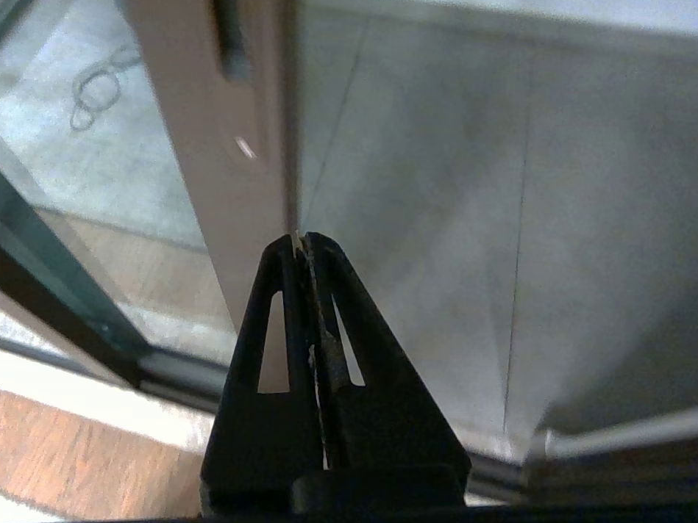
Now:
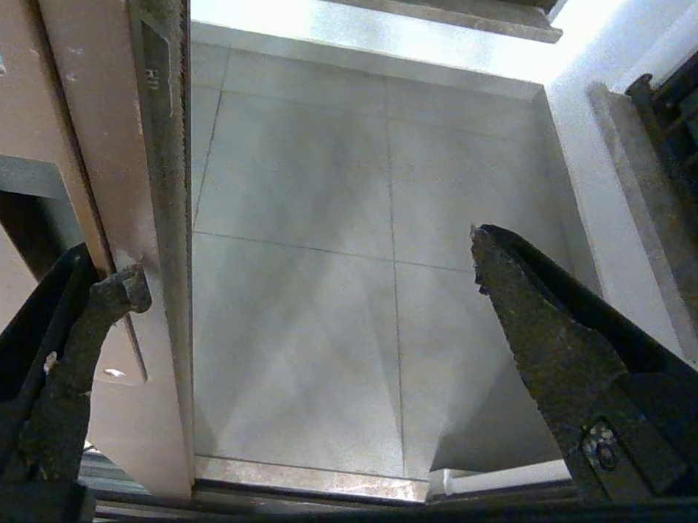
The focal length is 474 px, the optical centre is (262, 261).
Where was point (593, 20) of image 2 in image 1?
out of view
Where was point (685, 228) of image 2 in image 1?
out of view
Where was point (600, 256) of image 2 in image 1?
out of view
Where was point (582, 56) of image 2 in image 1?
out of view
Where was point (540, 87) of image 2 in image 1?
out of view
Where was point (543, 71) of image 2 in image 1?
out of view
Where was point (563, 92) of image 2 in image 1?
out of view
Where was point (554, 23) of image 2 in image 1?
out of view
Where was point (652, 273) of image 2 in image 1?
out of view
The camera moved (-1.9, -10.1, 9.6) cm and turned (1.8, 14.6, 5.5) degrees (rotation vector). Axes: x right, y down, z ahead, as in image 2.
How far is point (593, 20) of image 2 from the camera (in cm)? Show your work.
In image 1: out of view, so can't triangulate
Depth ≈ 148.6 cm
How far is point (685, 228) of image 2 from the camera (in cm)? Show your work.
In image 1: out of view, so can't triangulate
Depth ≈ 117.3 cm
